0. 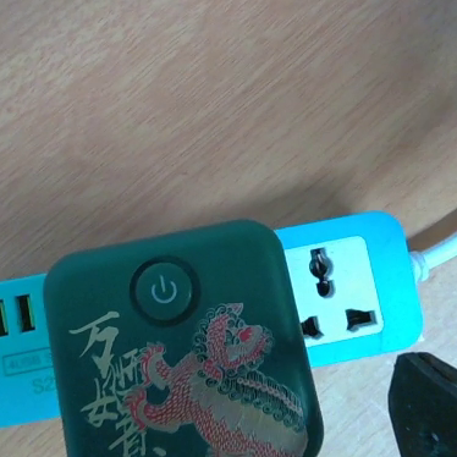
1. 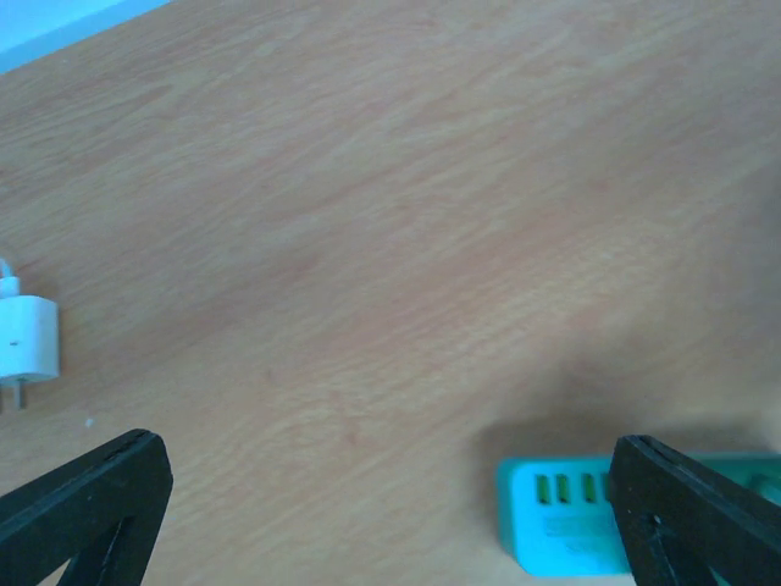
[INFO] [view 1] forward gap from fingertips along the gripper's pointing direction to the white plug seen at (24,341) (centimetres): 13.4
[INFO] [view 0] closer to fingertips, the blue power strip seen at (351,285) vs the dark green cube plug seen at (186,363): dark green cube plug
